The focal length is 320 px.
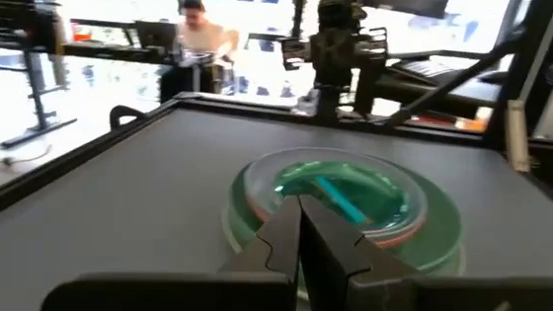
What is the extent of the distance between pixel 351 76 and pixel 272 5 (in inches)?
106.25

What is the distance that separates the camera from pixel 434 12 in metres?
1.154

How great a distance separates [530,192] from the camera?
527 mm

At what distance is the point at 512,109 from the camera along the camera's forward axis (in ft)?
2.143

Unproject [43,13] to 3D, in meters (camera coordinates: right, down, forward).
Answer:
(-1.455, -0.889, 1.922)

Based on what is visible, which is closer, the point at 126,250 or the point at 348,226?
the point at 348,226

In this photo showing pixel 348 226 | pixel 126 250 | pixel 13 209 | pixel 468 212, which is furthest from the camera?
pixel 468 212

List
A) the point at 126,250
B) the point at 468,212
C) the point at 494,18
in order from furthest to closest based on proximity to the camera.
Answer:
the point at 494,18, the point at 468,212, the point at 126,250

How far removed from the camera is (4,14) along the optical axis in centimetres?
192.3

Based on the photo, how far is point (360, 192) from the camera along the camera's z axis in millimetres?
403

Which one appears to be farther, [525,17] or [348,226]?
[525,17]

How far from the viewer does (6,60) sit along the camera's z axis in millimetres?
2897

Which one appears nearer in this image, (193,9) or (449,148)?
(449,148)

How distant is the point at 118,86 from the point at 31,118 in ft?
2.883

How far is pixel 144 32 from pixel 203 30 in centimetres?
57.4

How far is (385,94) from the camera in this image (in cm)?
100.5

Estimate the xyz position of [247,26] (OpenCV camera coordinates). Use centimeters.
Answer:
(-29.1, -128.0, 313.5)

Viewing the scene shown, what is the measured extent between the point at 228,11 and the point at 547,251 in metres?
3.216

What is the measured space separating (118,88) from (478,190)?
11.929 feet

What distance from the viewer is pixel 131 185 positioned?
43.6 centimetres

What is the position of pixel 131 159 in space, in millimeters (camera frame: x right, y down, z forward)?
(-232, 6, 504)

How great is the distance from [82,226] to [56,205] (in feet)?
0.198

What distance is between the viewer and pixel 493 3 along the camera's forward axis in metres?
2.809
